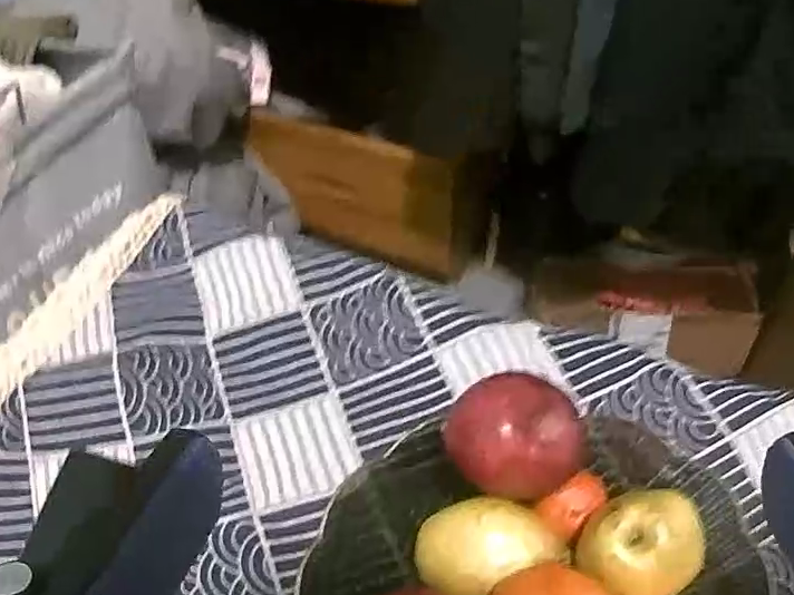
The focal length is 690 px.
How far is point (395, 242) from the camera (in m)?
0.985
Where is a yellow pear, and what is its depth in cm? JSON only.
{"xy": [482, 546], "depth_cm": 32.1}
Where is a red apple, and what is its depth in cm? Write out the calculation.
Location: (514, 435)
Opposite edges: (462, 475), (568, 396)
Size in pixels = sqrt((568 - 462)^2 + (475 - 396)^2) = 132 px
Actual size ≈ 6.9 cm
Distance from the camera = focal length * actual size / size in pixels = 690 * 6.9 / 132 = 36.1 cm
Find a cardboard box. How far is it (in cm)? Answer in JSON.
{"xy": [648, 298], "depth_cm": 85.3}
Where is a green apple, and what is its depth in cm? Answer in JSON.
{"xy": [645, 546], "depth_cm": 30.4}
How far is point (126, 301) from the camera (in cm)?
46.4
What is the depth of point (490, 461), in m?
0.335
